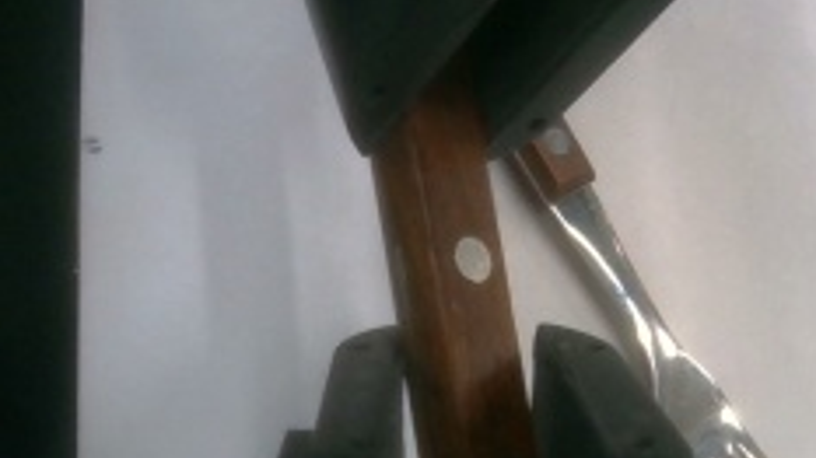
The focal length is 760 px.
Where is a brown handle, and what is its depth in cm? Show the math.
Location: (446, 263)
Edges: (403, 335), (513, 318)
Span in the image = sqrt((513 - 403)^2 + (335 - 318)^2) = 111 px
Actual span ≈ 1.2 cm
Distance = focal length * actual span / span in the image = 760 * 1.2 / 111 = 8.2 cm
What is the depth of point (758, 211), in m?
0.19
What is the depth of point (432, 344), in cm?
7.8
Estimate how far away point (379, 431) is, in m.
0.07
